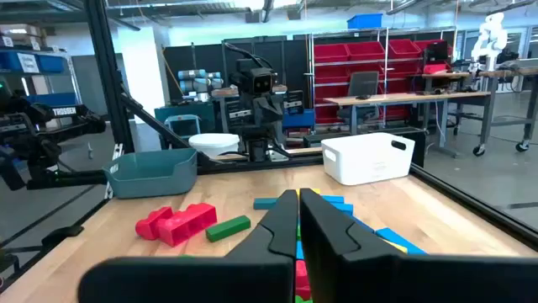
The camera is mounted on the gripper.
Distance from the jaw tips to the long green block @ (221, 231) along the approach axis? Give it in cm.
Around 27.7 cm

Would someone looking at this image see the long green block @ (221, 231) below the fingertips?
Yes

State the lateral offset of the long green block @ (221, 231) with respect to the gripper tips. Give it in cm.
Left 9.3 cm

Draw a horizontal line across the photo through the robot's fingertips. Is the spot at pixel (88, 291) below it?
Yes

